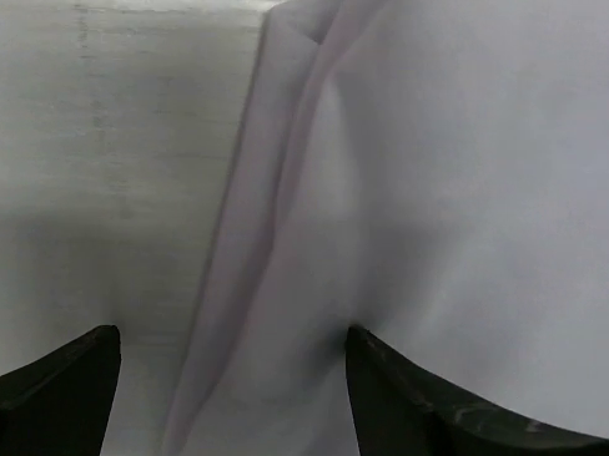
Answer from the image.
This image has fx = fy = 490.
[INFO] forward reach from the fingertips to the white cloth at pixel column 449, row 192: 3.1 cm
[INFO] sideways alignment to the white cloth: 6.5 cm right
